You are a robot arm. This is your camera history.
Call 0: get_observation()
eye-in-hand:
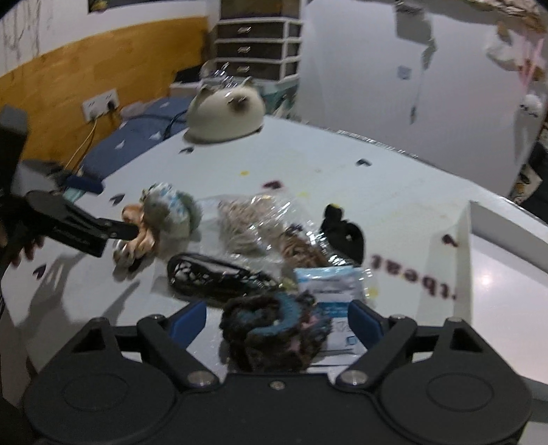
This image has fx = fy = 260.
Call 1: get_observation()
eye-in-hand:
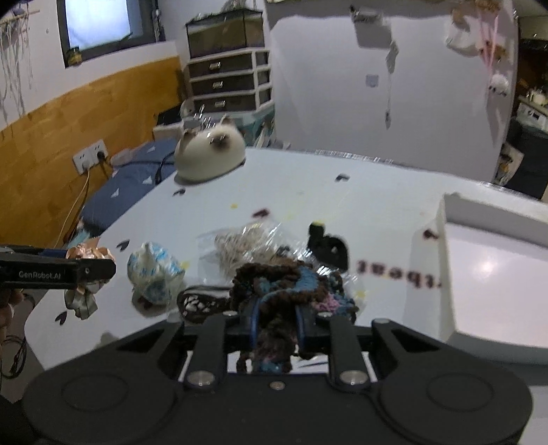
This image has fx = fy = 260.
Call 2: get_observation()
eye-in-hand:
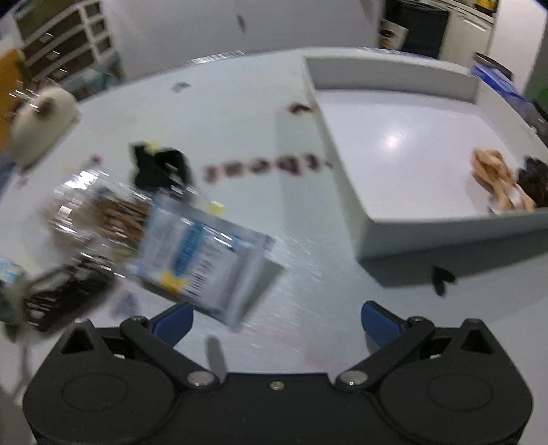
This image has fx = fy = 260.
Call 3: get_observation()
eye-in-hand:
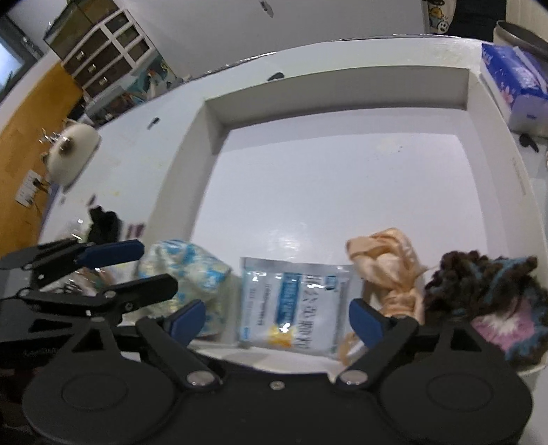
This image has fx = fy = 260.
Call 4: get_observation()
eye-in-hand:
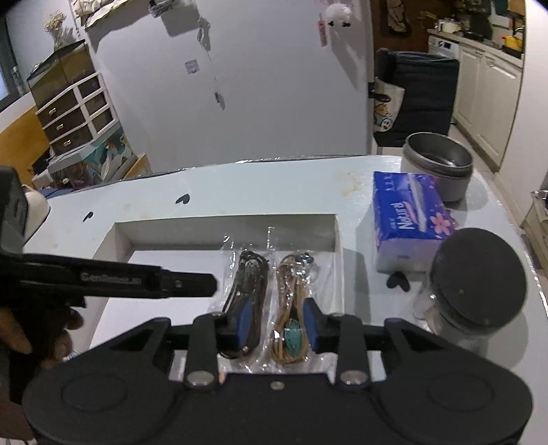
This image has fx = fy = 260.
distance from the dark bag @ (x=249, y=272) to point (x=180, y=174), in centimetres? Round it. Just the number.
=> 31
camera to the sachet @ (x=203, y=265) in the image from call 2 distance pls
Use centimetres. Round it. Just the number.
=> 18
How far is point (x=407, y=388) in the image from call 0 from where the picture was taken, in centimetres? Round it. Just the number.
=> 4
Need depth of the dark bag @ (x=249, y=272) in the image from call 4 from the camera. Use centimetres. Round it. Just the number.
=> 27
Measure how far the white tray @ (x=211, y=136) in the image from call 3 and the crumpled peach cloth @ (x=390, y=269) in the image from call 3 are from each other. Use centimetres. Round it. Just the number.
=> 26
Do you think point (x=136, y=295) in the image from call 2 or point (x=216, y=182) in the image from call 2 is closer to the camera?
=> point (x=136, y=295) in the image from call 2
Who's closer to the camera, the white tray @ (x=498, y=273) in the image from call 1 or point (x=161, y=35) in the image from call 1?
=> white tray @ (x=498, y=273) in the image from call 1
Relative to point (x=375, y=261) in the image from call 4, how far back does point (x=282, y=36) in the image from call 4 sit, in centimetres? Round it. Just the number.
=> 50
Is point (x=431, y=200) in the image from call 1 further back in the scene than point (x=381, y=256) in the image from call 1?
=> Yes.
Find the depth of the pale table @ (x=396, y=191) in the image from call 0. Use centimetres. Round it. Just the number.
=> 42
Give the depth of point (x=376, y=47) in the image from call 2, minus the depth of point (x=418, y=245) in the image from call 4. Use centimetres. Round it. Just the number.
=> 72
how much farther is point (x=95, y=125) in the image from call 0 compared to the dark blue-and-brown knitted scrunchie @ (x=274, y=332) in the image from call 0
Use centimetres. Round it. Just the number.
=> 66
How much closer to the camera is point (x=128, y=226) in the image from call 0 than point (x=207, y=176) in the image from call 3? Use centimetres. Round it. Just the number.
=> 6
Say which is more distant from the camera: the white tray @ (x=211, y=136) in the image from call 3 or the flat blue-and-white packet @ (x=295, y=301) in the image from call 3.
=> white tray
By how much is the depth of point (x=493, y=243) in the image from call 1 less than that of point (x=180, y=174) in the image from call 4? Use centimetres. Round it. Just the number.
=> 16
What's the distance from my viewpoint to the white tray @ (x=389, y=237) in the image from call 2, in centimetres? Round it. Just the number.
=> 16
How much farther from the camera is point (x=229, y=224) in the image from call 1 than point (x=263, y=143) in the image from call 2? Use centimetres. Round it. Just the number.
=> 17
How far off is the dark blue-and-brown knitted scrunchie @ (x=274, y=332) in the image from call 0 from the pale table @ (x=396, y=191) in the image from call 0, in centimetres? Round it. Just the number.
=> 35
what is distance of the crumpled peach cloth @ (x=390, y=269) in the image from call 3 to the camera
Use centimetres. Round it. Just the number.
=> 15
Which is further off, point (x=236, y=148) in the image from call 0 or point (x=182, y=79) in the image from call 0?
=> point (x=182, y=79) in the image from call 0
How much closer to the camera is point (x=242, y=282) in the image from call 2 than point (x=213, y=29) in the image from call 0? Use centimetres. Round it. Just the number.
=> 94
